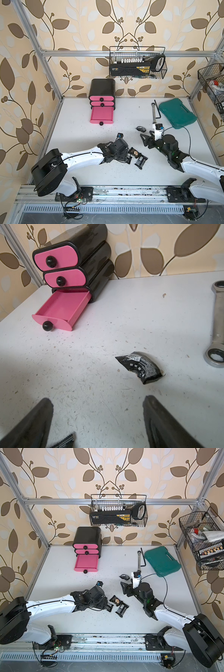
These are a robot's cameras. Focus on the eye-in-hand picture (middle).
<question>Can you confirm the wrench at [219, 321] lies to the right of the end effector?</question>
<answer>yes</answer>
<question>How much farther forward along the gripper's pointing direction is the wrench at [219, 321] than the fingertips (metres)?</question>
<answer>About 0.175 metres.</answer>
